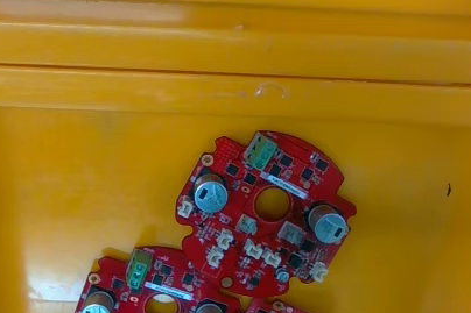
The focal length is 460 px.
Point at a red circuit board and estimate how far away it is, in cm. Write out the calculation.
Pixel: (237, 248)
Edges: (223, 287), (303, 141)
Size in the image = sqrt((303 - 223)^2 + (287 - 141)^2) = 166 px
True size ≈ 9.1 cm
Distance from the camera = focal length * true size / size in the image = 460 * 9.1 / 166 = 25.2 cm
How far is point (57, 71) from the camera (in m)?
0.16
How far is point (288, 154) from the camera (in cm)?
23.6
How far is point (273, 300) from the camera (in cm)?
26.8
